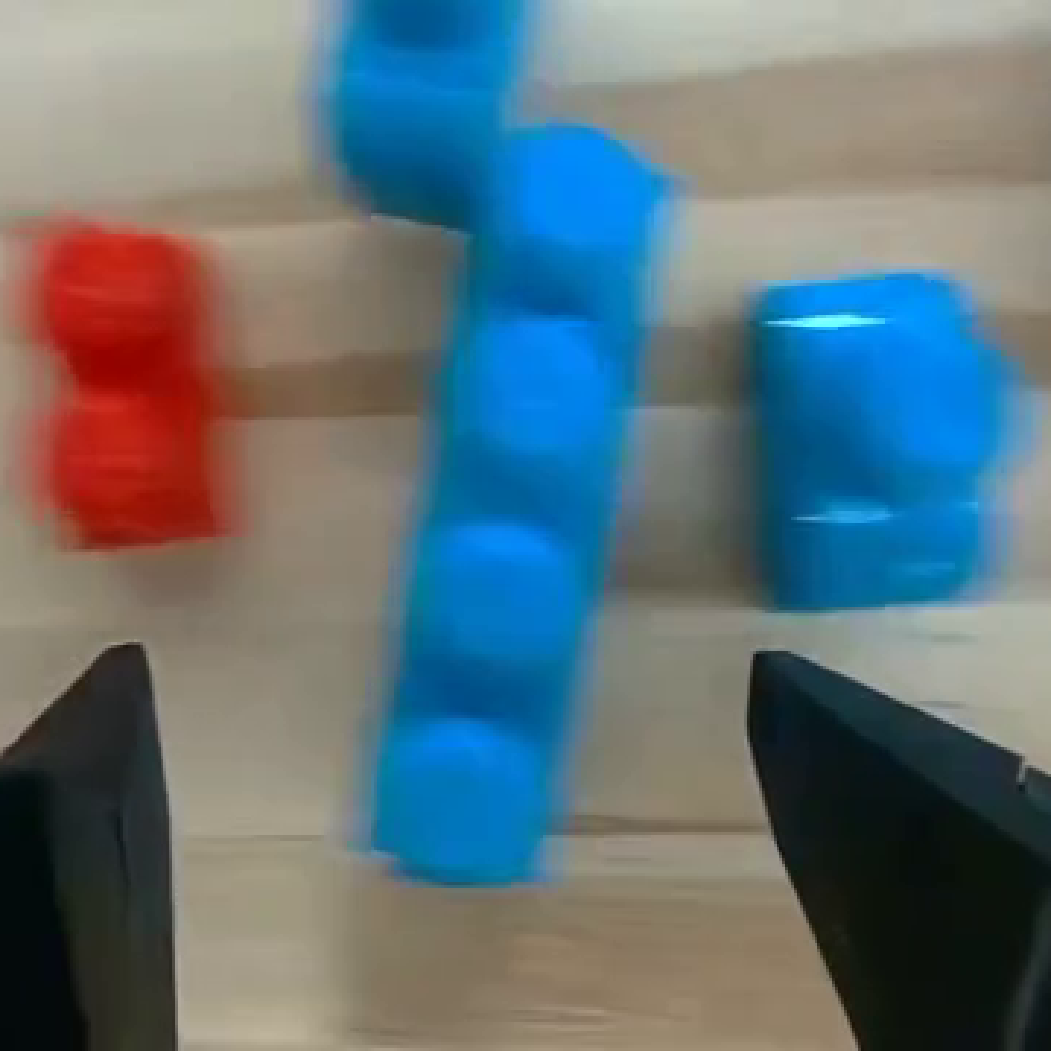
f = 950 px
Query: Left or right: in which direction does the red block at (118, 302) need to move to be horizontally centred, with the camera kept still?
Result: right
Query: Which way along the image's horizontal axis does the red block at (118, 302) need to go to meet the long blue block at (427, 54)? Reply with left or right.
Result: right
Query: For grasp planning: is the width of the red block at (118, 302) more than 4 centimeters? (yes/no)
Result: No.
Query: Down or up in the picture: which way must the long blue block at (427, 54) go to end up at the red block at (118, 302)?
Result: down
